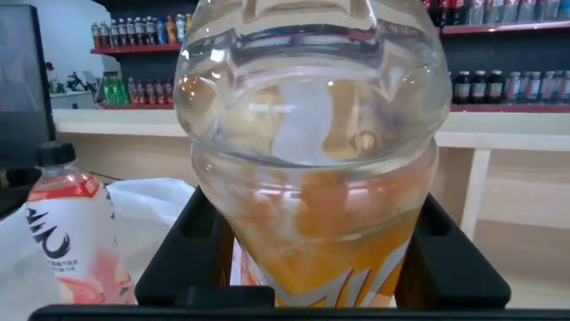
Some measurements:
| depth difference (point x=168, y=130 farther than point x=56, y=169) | 23cm |
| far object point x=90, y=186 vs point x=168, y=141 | Point x=168, y=141 |
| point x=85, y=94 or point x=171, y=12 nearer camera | Point x=171, y=12 |
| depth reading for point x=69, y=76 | 298cm |
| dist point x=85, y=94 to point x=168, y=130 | 311cm |
